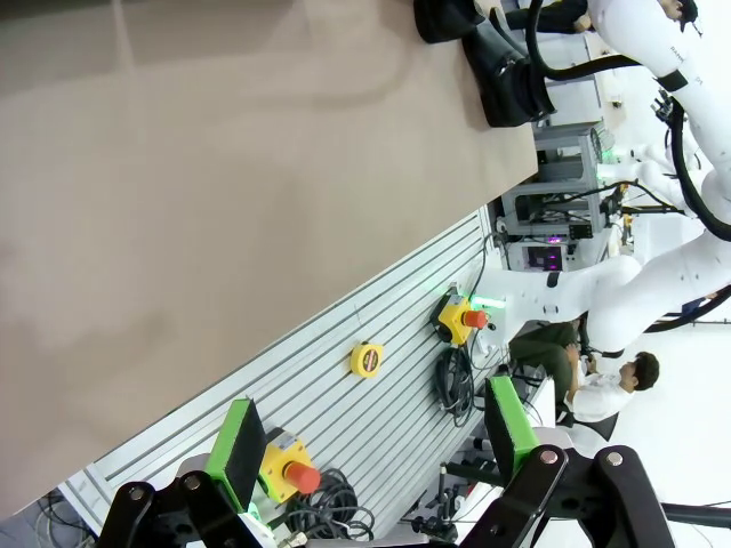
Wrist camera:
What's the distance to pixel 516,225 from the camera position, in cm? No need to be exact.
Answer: 277 centimeters
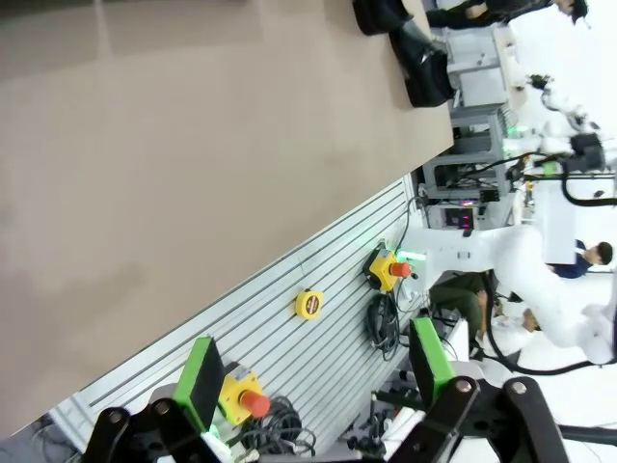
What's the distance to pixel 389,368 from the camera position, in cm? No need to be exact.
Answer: 100 centimeters
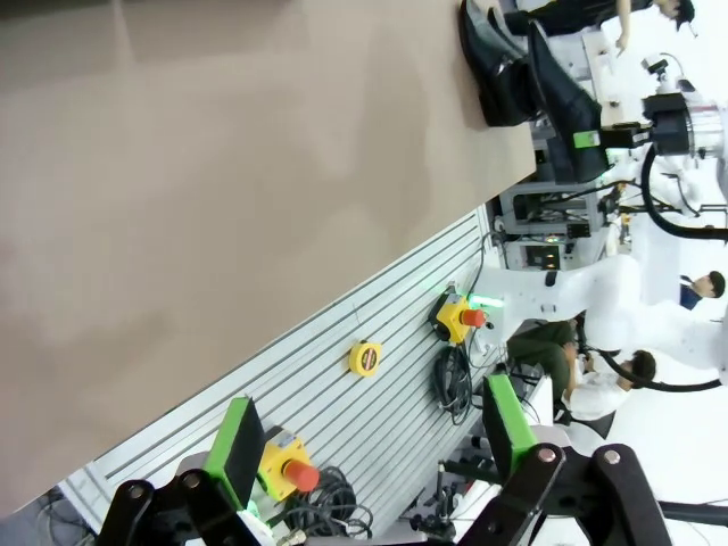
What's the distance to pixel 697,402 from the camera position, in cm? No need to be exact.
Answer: 251 centimeters
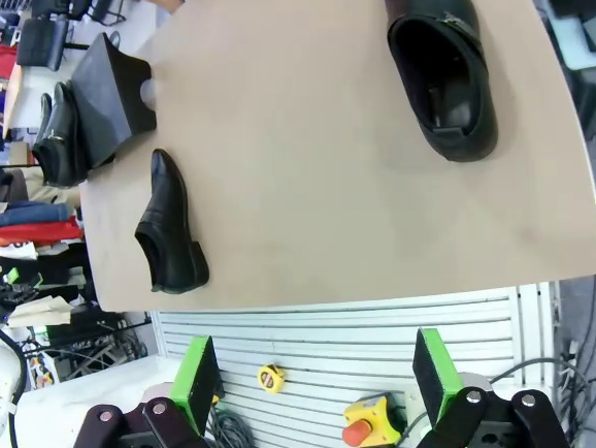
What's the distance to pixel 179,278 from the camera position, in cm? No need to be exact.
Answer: 60 centimeters
